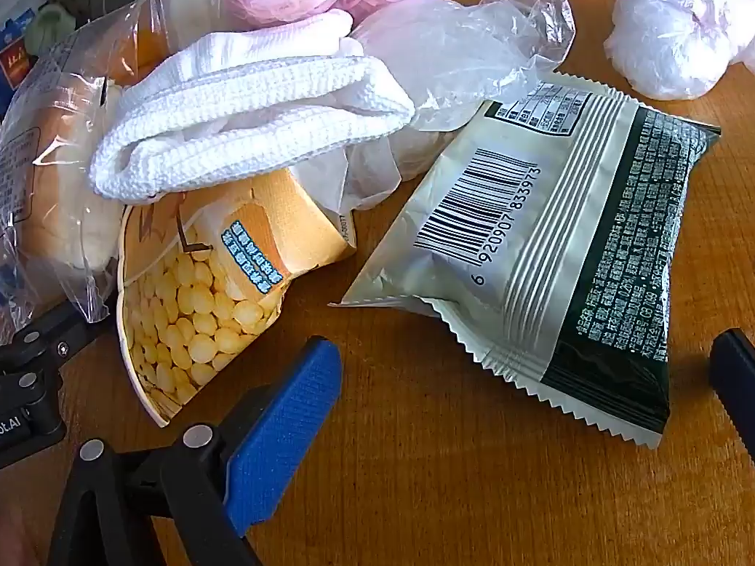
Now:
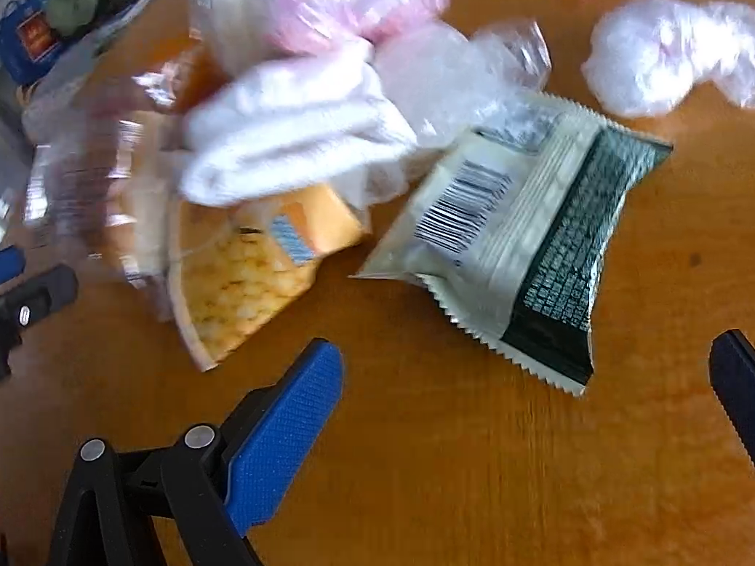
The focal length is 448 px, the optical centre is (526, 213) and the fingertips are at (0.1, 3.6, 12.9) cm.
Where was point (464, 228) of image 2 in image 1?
[483, 232]
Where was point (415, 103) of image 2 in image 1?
[412, 74]
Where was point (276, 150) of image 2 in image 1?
[225, 122]
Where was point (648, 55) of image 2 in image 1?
[681, 27]
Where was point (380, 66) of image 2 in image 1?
[363, 38]
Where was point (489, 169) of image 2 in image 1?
[510, 157]
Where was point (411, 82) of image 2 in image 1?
[404, 52]
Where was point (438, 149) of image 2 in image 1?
[442, 134]
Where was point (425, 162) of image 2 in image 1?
[424, 154]
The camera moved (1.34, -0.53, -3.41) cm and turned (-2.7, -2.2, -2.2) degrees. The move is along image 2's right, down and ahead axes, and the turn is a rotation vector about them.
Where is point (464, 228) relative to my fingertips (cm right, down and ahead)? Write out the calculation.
Same point in image 1: (483, 232)
Lens distortion: small
With the camera's turn undone = (483, 232) rotated by (2.7, 2.2, 2.2) degrees = (500, 210)
Disparity in x = 500 - 464 = 36 px
Pixels from centre = 500 - 526 = -26 px
Depth = (focal length × move right - pixels from centre × move ahead) / disparity = (448 × 1.34 - (-26) × (-3.41)) / 36 = (600.32 - 88.66) / 36 = 511.66 / 36 = 14.2 cm
Right of the camera = (x - centre x) × depth / focal length = (464 - 526) × 14.2 / 448 = -2.0 cm
Down from the camera = (y - centre y) × depth / focal length = (228 - 213) × 14.2 / 448 = 0.5 cm
Offset = (right, down, depth) - fingertips = (-2.0, 0.5, 14.2) - (0.1, 3.6, 12.9) = (-2.1, -3.1, 1.3) cm
Between the fingers? no
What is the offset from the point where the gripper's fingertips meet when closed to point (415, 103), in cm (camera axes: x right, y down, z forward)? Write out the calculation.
Same point in image 1: (412, 74)
Lens distortion: small
With the camera's turn undone = (412, 74) rotated by (2.7, 2.2, 2.2) degrees = (434, 48)
Disparity in y = 48 - 103 = -55 px
Pixels from centre = 48 - 213 = -165 px
Depth = (focal length × move down - pixels from centre × move ahead) / disparity = (448 × (-0.53) - (-165) × (-3.41)) / (-55) = (-237.44 - 562.65) / (-55) = -800.09 / (-55) = 14.5 cm
Right of the camera ≈ -3.7 cm
Down from the camera ≈ -3.7 cm
Offset = (right, down, depth) - fingertips = (-3.7, -3.7, 14.5) - (0.1, 3.6, 12.9) = (-3.8, -7.3, 1.6) cm
Between the fingers? no
